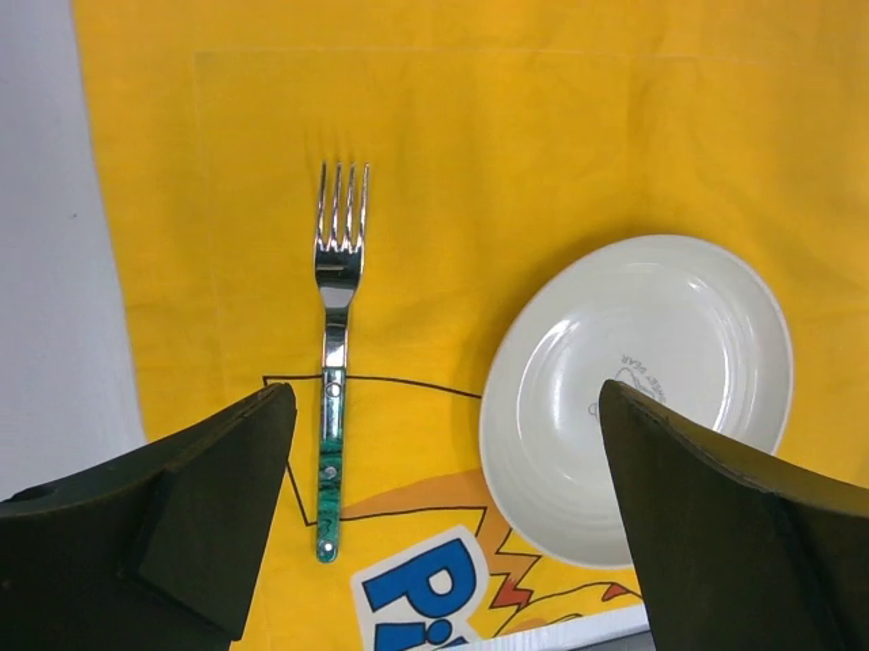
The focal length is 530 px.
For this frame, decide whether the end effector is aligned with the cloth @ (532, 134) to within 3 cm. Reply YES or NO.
NO
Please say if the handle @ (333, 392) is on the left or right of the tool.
left
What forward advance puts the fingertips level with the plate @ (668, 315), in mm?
approx. 125 mm
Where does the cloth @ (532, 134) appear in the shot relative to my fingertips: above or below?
above
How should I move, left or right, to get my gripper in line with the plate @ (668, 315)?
right
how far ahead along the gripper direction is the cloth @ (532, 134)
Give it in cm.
approx. 17.0 cm
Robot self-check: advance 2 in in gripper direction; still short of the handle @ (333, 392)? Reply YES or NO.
YES
